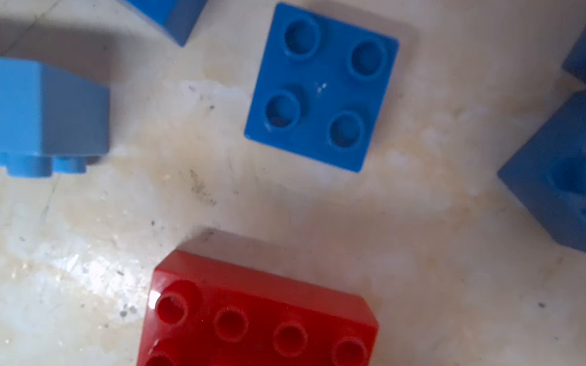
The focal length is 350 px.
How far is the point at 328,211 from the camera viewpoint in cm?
11.2

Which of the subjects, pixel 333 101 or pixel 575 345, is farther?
pixel 575 345

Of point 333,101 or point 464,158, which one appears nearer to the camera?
point 333,101

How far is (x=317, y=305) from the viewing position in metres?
0.09

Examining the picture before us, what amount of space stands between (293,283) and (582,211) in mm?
79

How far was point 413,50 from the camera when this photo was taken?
4.40 inches

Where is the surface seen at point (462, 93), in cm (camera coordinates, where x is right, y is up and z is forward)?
(5.1, 2.5, 11.3)

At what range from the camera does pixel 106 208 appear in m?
0.11

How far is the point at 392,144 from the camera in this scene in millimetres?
113

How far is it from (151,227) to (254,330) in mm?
47

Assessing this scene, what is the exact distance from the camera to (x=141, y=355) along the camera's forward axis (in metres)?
0.09

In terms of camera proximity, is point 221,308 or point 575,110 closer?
point 221,308

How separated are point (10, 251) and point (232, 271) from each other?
75 mm

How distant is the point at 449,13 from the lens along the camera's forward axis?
11.2cm

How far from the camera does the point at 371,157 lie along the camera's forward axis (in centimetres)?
11.2

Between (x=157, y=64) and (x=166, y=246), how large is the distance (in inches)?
2.08

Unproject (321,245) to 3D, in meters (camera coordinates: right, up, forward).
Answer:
(0.009, -0.019, 0.113)

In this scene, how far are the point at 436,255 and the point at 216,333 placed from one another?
0.240ft

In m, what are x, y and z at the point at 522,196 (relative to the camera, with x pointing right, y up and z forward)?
(0.069, -0.005, 0.112)

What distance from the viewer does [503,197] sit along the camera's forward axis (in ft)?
0.38

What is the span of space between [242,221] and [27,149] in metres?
0.06
